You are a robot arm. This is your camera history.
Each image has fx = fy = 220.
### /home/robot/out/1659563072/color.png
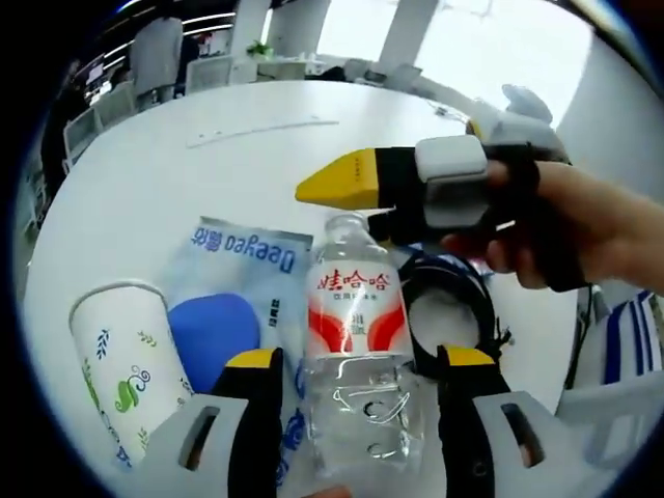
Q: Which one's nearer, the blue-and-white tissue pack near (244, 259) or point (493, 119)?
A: point (493, 119)
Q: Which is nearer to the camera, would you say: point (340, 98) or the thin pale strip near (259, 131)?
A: the thin pale strip near (259, 131)
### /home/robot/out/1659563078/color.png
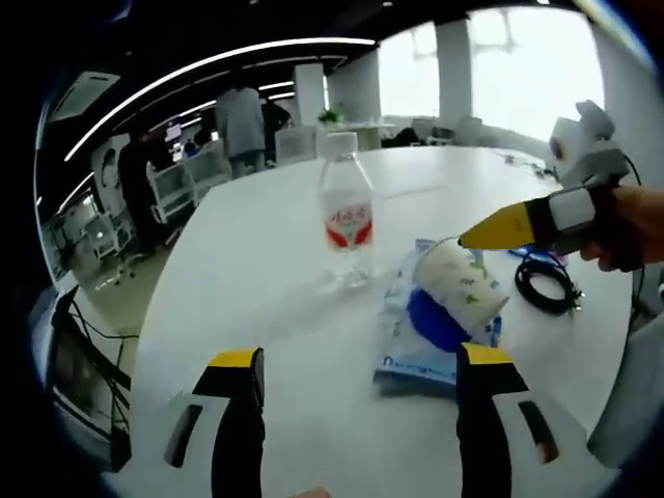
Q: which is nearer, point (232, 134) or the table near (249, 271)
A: the table near (249, 271)
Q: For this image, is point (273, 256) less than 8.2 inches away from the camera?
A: no
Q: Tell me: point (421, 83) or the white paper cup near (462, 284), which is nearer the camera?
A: the white paper cup near (462, 284)
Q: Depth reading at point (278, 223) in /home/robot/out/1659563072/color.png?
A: roughly 7 inches
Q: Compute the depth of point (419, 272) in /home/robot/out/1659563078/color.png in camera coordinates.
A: roughly 8 inches
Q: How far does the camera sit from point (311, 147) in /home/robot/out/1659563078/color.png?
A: roughly 80 inches
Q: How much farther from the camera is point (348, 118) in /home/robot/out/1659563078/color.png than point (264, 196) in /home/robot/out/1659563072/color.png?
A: 187 inches
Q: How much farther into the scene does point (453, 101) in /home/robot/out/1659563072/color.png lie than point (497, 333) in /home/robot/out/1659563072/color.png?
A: roughly 63 inches
